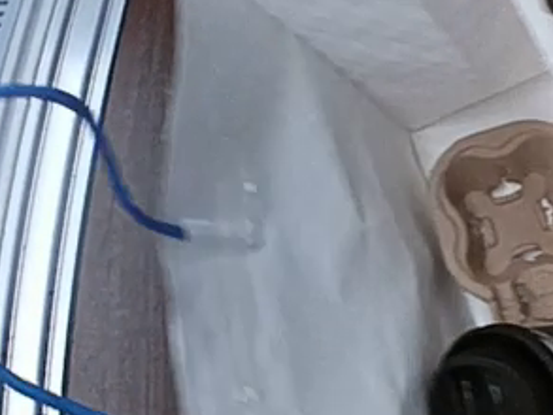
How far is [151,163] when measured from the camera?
0.45 metres

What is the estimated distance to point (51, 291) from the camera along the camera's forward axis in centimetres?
41.7

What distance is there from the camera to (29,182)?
43.8 cm

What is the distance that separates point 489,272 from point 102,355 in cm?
25.5

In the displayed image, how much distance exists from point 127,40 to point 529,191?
311 millimetres

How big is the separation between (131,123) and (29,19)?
0.13 meters

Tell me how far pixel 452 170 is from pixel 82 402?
0.28 meters

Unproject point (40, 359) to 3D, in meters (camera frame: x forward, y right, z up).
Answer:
(0.403, -0.160, -0.099)

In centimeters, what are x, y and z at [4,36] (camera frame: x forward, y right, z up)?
(47.2, -21.8, 13.8)

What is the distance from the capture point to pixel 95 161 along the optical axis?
0.44 metres

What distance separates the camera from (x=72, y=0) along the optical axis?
482 mm

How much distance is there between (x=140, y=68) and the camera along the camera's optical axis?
46.7 centimetres

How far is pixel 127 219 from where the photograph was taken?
433 mm

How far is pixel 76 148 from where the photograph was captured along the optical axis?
1.465 ft

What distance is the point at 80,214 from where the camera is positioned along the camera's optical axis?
17.06 inches

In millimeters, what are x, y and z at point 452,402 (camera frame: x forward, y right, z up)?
(291, 84, -94)

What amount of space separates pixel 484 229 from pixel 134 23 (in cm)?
30.1

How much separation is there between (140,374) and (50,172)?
0.16 metres
